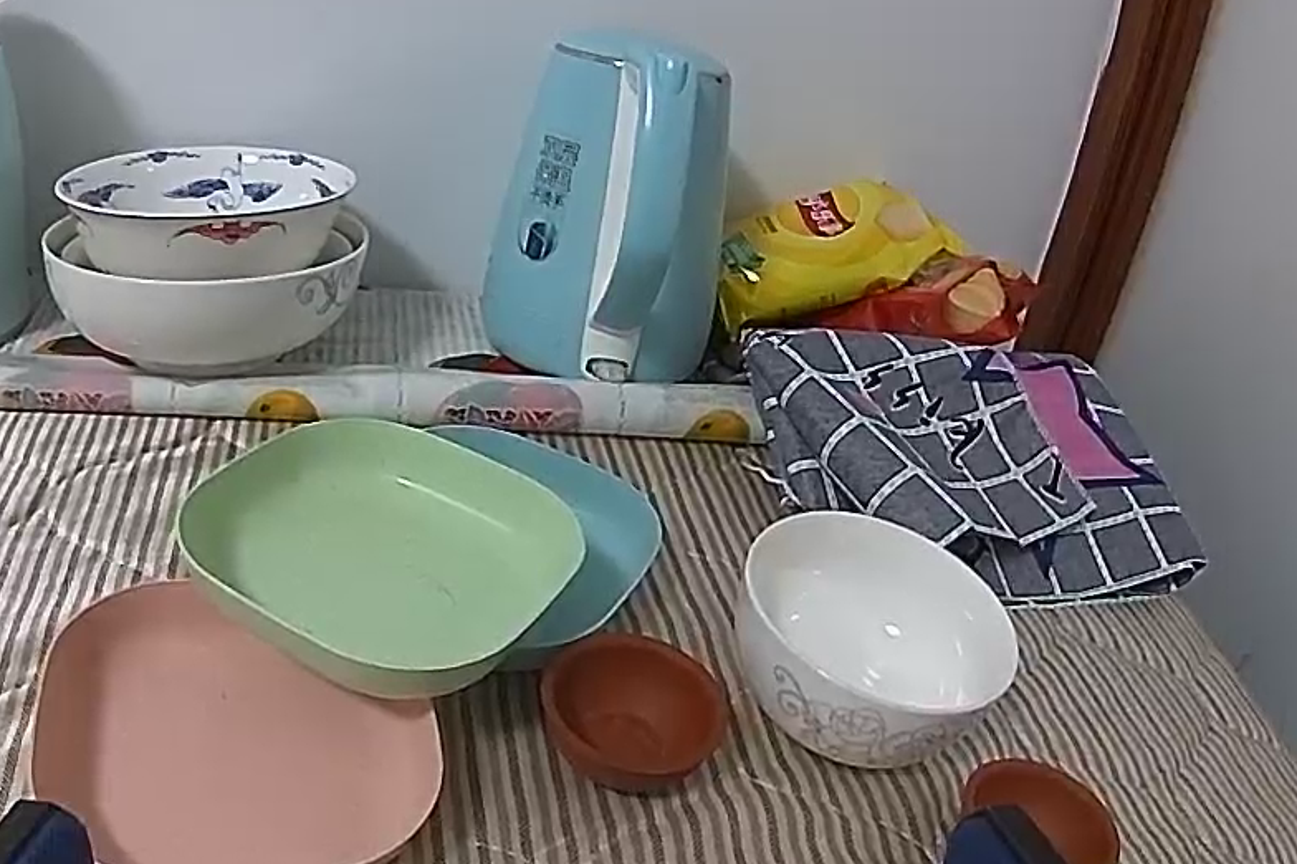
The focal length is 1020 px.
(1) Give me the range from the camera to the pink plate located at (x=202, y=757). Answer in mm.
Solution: 353 mm
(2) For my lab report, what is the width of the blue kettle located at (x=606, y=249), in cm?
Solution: 12.6 cm
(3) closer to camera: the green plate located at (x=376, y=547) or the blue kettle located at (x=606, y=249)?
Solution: the green plate
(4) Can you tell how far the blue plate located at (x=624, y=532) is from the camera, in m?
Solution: 0.473 m
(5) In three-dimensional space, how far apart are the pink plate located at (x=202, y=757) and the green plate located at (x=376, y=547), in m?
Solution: 0.112 m
